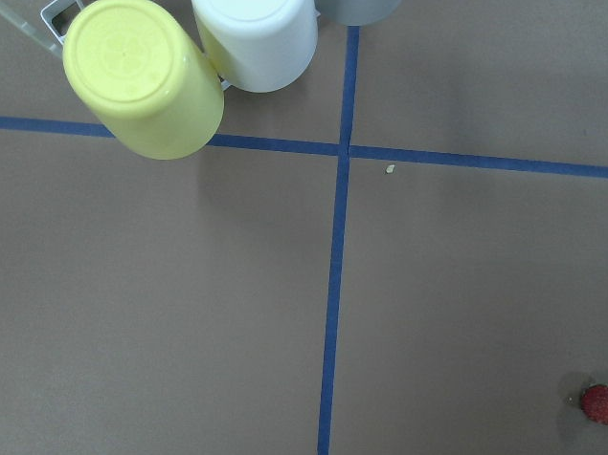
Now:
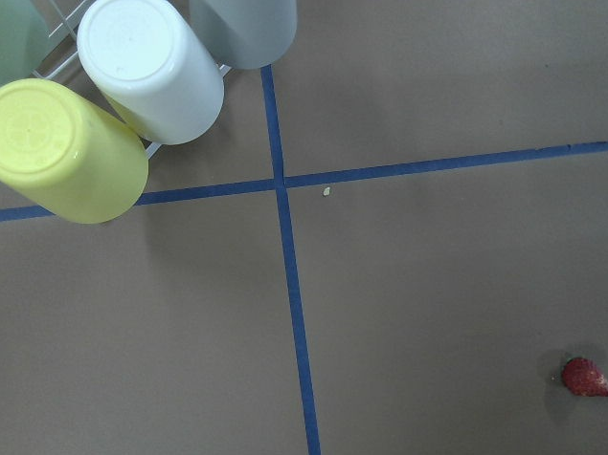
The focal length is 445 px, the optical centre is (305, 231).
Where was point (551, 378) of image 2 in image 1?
[569, 398]
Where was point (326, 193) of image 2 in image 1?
[388, 170]
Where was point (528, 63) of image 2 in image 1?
out of view
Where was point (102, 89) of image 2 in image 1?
[203, 20]
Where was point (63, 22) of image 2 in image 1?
out of view
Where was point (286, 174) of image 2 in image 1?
[352, 142]
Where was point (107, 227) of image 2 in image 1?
[161, 160]
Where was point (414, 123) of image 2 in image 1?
[495, 115]
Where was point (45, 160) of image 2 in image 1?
[136, 90]
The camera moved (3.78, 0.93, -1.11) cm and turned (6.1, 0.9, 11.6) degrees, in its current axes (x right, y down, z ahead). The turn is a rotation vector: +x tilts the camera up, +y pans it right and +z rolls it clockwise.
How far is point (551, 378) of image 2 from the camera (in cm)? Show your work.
Match in image 1: (569, 398)
Lens distortion: small
Without the rotation = (569, 398) rotated by (-6.1, -0.9, -11.6) degrees = (604, 393)
Disparity in x = 604 - 551 = 53 px
Pixels from centre = 604 - 305 = 299 px
Depth = (focal length * move right - pixels from centre * move ahead) / disparity = (445 * 3.78 - 299 * (-1.11)) / 53 = (1682.1 - (-331.89)) / 53 = 2013.99 / 53 = 38.0 cm
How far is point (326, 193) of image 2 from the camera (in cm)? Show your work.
Match in image 1: (388, 170)
Lens distortion: small
Without the rotation = (388, 170) rotated by (-6.1, -0.9, -11.6) degrees = (371, 203)
Disparity in x = 371 - 326 = 45 px
Pixels from centre = 371 - 305 = 66 px
Depth = (focal length * move right - pixels from centre * move ahead) / disparity = (445 * 3.78 - 66 * (-1.11)) / 45 = (1682.1 - (-73.26)) / 45 = 1755.36 / 45 = 39.0 cm
